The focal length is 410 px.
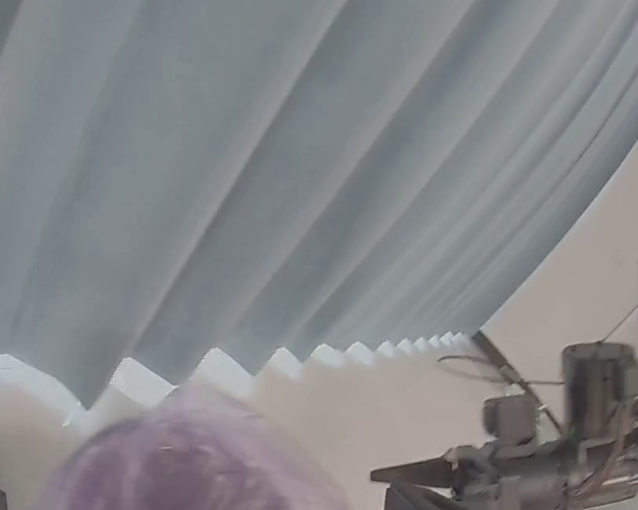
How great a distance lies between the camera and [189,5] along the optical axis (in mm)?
314

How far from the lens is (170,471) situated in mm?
300

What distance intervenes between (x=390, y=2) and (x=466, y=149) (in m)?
0.391

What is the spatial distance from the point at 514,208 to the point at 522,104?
1.628 feet

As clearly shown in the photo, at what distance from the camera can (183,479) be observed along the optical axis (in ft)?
1.008

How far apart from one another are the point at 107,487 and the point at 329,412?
0.757 m

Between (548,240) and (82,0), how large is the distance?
215.7 cm

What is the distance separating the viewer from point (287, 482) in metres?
0.325

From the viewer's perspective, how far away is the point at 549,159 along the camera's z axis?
1124 mm

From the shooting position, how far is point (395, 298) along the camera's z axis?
112.0 centimetres

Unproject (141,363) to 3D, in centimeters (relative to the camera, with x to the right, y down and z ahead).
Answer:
(-28.4, 17.7, 60.1)

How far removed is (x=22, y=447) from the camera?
0.389 m

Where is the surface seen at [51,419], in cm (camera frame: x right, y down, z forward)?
(-36.2, 23.1, 45.1)

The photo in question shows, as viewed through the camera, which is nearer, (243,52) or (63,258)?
(243,52)

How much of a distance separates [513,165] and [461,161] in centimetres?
27.7

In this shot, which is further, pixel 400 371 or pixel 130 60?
pixel 400 371

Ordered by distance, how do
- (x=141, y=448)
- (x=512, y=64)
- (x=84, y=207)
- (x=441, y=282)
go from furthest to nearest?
(x=441, y=282) > (x=512, y=64) > (x=84, y=207) > (x=141, y=448)

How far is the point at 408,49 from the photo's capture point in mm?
453

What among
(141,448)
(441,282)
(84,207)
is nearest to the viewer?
(141,448)

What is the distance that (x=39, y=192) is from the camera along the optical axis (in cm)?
33.7

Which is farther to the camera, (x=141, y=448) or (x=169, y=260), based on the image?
(x=169, y=260)

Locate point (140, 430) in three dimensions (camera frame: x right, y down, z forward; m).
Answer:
(-0.139, 0.144, 0.288)

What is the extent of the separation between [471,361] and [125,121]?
7.065ft
